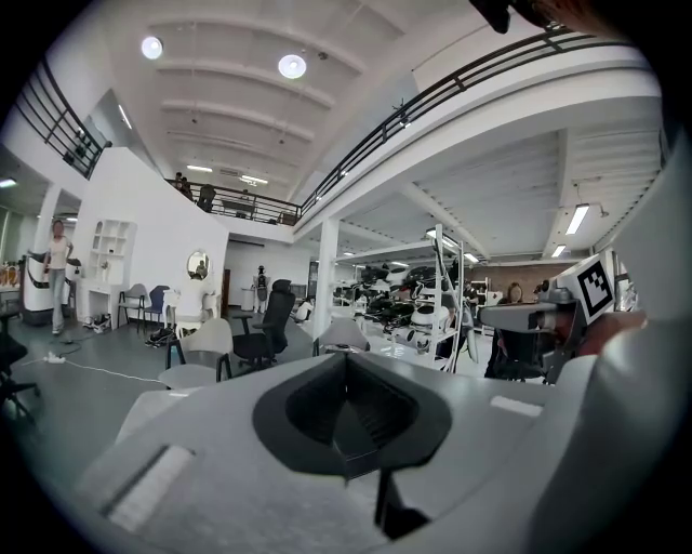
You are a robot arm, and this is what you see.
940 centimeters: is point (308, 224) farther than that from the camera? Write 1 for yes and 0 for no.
0

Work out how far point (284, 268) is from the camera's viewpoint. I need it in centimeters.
The camera is 554.5 centimeters from point (284, 268).

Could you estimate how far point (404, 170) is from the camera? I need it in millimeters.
Point (404, 170) sits about 1513 millimeters away.

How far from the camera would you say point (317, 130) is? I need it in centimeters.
Its depth is about 455.1 centimeters.

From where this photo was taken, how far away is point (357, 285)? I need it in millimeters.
2100 millimeters, roughly.

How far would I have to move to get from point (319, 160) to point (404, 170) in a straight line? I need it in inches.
Close to 162.4 inches.

